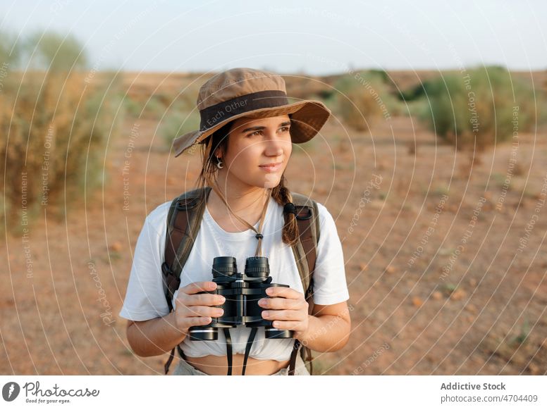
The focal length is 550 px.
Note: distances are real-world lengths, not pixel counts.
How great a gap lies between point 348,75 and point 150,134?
25.0ft

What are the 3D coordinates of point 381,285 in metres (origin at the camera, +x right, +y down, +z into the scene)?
(1.32, 0.99, 6.69)

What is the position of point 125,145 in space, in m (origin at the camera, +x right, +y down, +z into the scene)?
(-3.51, -1.41, 12.90)

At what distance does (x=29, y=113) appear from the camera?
7973 millimetres

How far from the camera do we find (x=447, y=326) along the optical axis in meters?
5.76

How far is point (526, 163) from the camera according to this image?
10.9 metres

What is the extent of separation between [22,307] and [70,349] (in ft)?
3.74

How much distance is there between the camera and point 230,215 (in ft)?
7.94

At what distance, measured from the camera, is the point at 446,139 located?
14.0 meters

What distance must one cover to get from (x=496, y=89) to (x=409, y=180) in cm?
472

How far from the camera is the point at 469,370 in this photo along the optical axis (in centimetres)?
507

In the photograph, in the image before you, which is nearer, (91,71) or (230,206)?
(230,206)

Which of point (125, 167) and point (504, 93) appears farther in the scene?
point (504, 93)

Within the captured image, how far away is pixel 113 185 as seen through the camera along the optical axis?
10.0 metres

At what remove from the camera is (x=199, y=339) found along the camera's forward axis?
222 cm

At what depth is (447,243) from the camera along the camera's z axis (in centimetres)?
773

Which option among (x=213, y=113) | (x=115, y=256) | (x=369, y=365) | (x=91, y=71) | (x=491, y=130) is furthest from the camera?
(x=491, y=130)

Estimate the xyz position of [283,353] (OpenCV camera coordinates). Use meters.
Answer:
(0.04, 0.65, 2.39)

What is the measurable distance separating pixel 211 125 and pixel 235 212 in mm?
398

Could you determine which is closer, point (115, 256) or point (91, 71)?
point (115, 256)

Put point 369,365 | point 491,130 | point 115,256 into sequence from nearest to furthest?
1. point 369,365
2. point 115,256
3. point 491,130

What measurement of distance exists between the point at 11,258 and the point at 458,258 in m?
6.03

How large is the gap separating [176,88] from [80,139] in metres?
9.61
